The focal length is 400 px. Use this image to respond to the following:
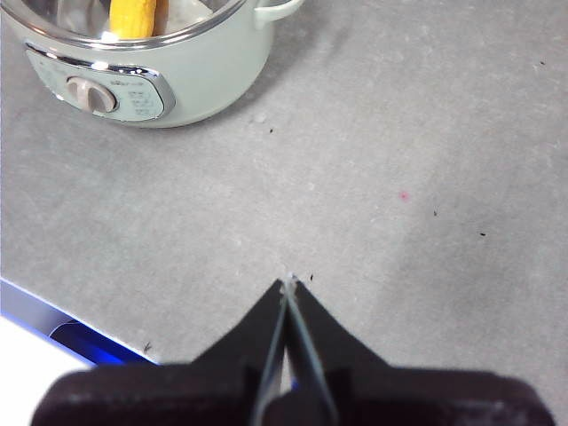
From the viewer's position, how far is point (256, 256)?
0.395m

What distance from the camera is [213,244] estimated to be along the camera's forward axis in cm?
39.5

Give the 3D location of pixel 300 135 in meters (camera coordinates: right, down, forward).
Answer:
(0.010, -0.084, 0.439)

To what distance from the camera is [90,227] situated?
1.279 ft

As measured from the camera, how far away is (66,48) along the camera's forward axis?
0.300 metres

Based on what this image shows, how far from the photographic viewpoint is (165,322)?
0.370 m

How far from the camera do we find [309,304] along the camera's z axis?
0.353 ft

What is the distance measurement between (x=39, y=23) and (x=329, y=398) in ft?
1.139

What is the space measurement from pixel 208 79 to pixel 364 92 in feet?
0.622

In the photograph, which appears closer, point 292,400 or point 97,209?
point 292,400

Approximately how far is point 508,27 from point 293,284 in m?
0.537

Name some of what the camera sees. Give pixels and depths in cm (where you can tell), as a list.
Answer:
- pot [205, 75]: 35.4 cm
- bright yellow corn cob [135, 19]: 37.3 cm
- glass lid [191, 20]

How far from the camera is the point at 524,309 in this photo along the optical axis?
39.9 cm

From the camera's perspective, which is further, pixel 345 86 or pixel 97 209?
pixel 345 86

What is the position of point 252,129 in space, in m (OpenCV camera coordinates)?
(-0.042, -0.090, 0.437)

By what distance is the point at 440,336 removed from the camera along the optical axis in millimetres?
384

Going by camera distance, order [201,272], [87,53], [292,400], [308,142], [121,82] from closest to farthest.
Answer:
[292,400]
[87,53]
[121,82]
[201,272]
[308,142]

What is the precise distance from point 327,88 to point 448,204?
18.7 centimetres
